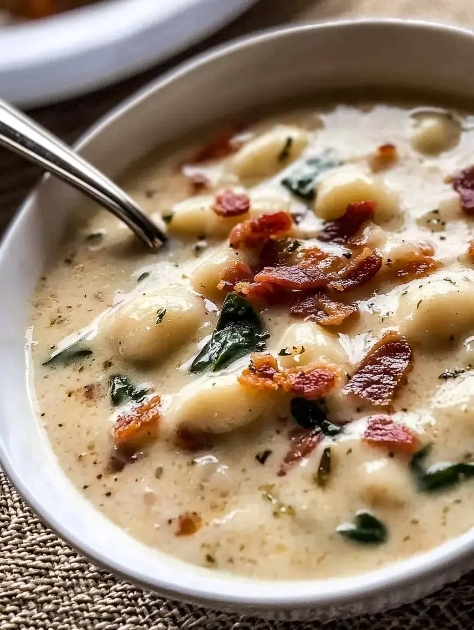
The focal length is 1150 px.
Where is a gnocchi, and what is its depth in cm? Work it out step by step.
Position in the image: (154, 323)
Endpoints: (110, 343), (202, 303)
Apparent size = √((202 - 110)² + (343 - 303)²) = 100 px
Actual size ≈ 2.9 cm
Distance = focal length · actual size / apparent size = 1150 · 2.9 / 100 = 33.4 cm
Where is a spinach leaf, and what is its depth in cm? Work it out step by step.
Position in the image: (232, 336)
Endpoints: (195, 373), (252, 307)
Apparent size = √((252 - 195)² + (373 - 307)²) = 87 px
Actual size ≈ 2.5 cm
Distance = focal length · actual size / apparent size = 1150 · 2.5 / 87 = 33.0 cm
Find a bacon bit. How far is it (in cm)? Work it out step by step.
Position in the image: (290, 377)
Endpoints: (243, 372), (336, 382)
Apparent size = √((336 - 243)² + (382 - 372)²) = 94 px
Actual size ≈ 2.5 cm
Distance = focal length · actual size / apparent size = 1150 · 2.5 / 94 = 30.6 cm
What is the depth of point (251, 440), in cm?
30.7
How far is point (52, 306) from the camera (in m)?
0.36
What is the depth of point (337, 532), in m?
0.29
